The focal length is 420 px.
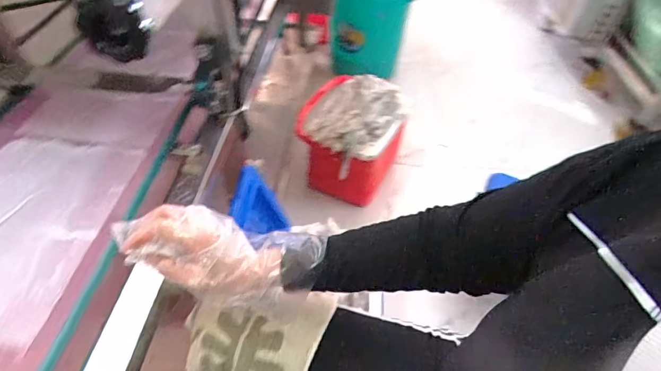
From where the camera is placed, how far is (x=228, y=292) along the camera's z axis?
1.380 feet

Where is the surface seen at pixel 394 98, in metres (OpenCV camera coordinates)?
(0.178, -0.242, 1.160)

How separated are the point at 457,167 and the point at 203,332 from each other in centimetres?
113.0

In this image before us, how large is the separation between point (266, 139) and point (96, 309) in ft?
3.798

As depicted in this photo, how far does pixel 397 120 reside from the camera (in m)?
1.126

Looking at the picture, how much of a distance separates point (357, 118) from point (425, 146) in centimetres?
40.0

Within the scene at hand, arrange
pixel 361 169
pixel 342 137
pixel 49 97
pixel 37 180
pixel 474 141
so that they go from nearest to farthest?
1. pixel 37 180
2. pixel 49 97
3. pixel 342 137
4. pixel 361 169
5. pixel 474 141

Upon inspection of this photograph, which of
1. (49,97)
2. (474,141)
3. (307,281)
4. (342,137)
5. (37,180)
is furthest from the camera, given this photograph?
(474,141)

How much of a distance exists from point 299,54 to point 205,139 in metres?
0.905

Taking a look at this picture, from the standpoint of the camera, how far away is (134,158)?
0.590 meters

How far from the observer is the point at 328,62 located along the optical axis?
69.23 inches

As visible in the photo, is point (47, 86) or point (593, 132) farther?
point (593, 132)

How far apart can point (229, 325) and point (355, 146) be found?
662 mm

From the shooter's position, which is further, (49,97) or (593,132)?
(593,132)

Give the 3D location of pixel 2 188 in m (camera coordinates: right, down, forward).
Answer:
(-0.416, 0.004, 0.532)

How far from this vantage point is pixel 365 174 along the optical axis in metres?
1.187

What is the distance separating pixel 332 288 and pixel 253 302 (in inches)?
3.31

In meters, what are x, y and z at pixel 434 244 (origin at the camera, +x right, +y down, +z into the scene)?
(0.106, 0.060, 0.426)

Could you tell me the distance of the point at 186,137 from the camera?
0.749 m

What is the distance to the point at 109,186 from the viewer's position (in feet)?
1.816

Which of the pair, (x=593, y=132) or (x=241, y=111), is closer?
(x=241, y=111)

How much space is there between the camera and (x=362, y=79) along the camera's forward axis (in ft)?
3.762

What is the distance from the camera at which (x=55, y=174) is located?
1.821 feet
